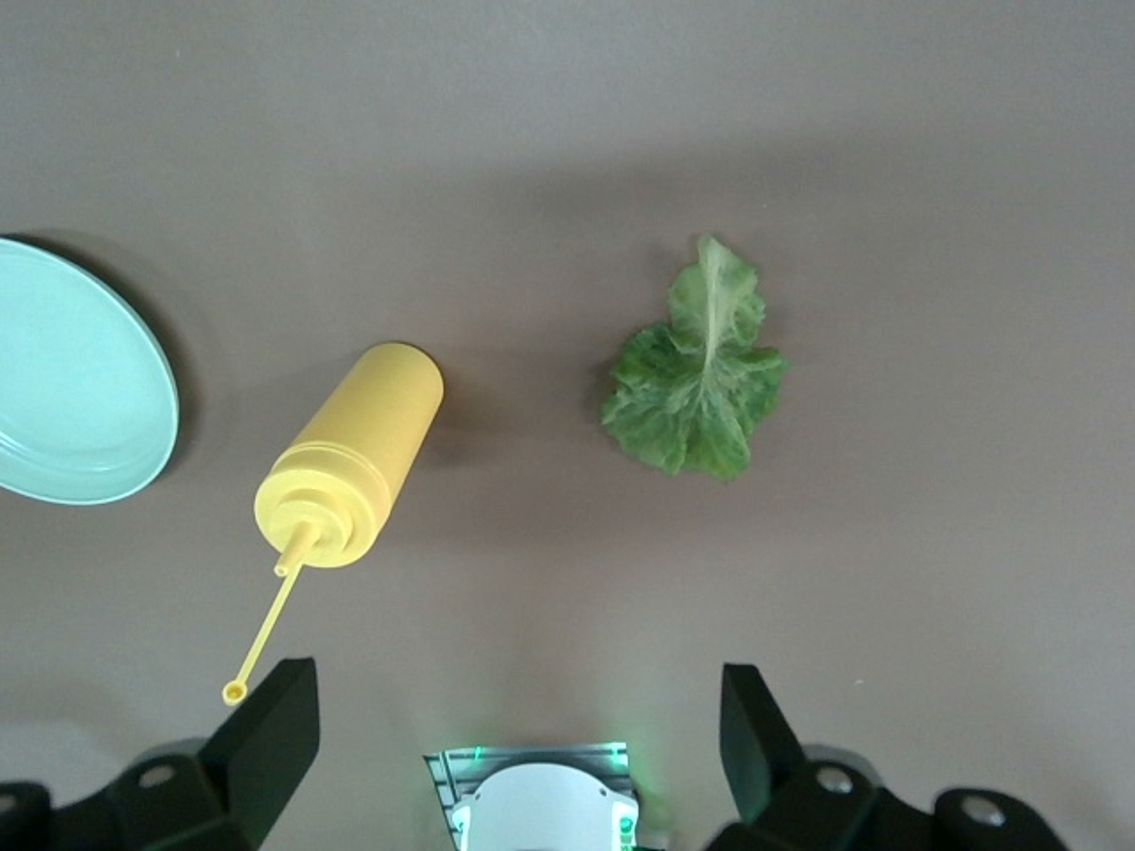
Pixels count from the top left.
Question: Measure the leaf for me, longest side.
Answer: 149 millimeters

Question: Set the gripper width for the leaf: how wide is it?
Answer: 105 millimeters

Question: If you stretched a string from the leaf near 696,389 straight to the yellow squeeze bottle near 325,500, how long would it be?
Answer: 246 millimeters

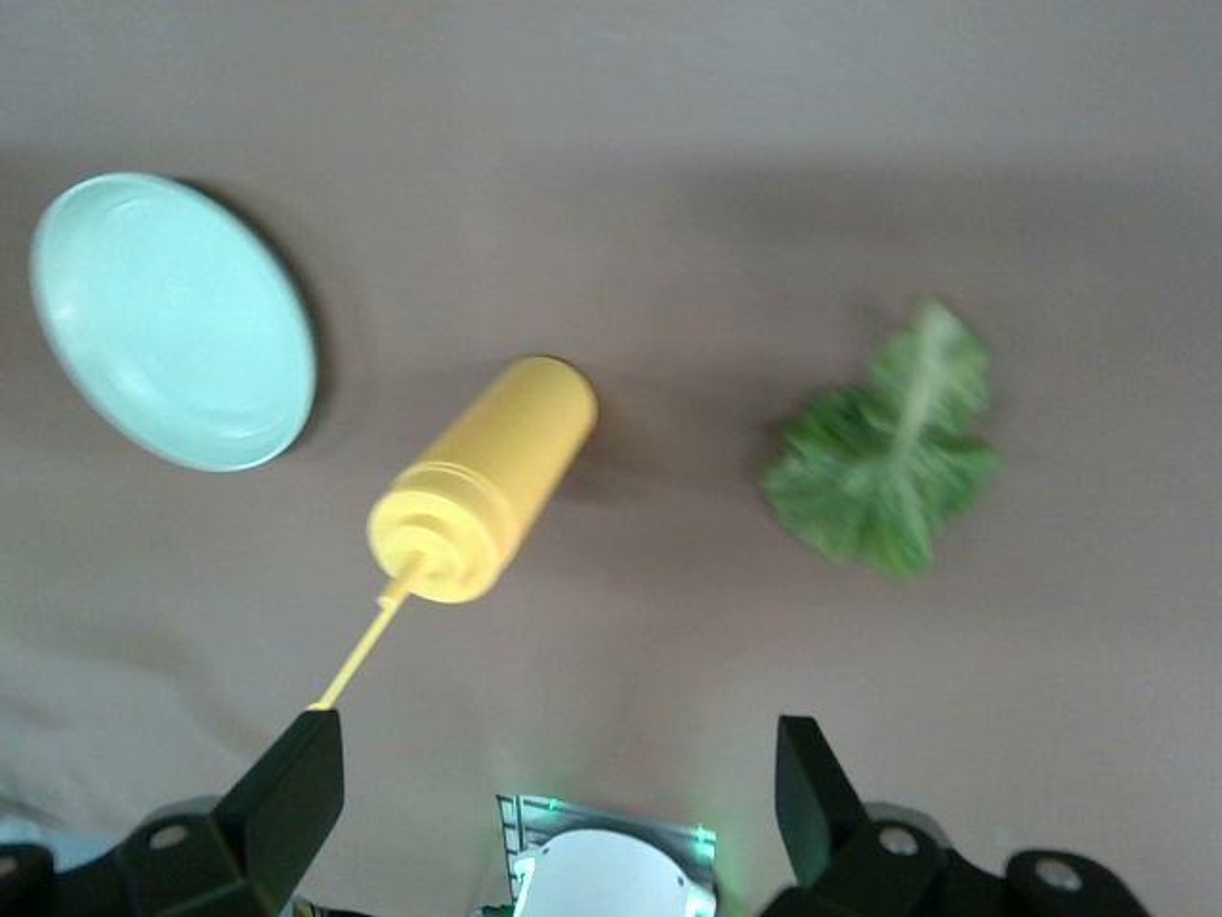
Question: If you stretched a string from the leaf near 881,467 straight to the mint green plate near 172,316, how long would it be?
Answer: 466 millimeters

